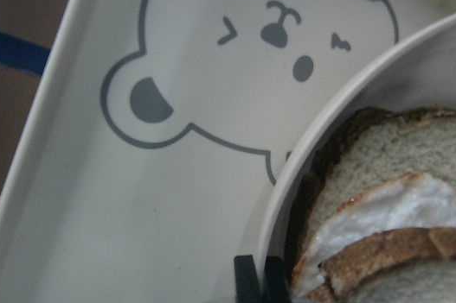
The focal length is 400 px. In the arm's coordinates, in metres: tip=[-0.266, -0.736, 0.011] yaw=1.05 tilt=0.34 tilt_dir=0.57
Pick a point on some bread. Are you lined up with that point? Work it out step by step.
Bread: at (425, 278)
Going straight down, the gripper lands at: (235, 251)
Offset right in the image ~ 0.066 m
Offset up in the image ~ 0.000 m
Image right, in the arm's axes = (cos(yaw), sin(yaw)) = (cos(1.05), sin(1.05)) = (0.498, 0.867)
Image up, in the arm's axes = (-sin(yaw), cos(yaw)) = (-0.867, 0.498)
Move = offset right * image right + offset up * image up = 0.066 * (0.498, 0.867) + 0.000 * (-0.867, 0.498) = (0.033, 0.057) m
Goal = tip + move = (-0.266, -0.736) + (0.033, 0.057) = (-0.233, -0.679) m
Distance to move = sqrt(0.033**2 + 0.057**2) = 0.066 m
Lined up (within 0.02 m)? 0.066 >= 0.02, so no
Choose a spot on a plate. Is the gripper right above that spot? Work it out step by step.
Plate: at (203, 45)
Going straight down, the gripper lands at: (235, 251)
Offset right in the image ~ -0.010 m
Offset up in the image ~ 0.092 m
Image right, in the arm's axes = (cos(yaw), sin(yaw)) = (cos(1.05), sin(1.05)) = (0.498, 0.867)
Image up, in the arm's axes = (-sin(yaw), cos(yaw)) = (-0.867, 0.498)
Move = offset right * image right + offset up * image up = -0.010 * (0.498, 0.867) + 0.092 * (-0.867, 0.498) = (-0.085, 0.037) m
Goal = tip + move = (-0.266, -0.736) + (-0.085, 0.037) = (-0.351, -0.699) m
Distance to move = sqrt((-0.085)**2 + 0.037**2) = 0.093 m
Lined up (within 0.02 m)? 0.093 >= 0.02, so no
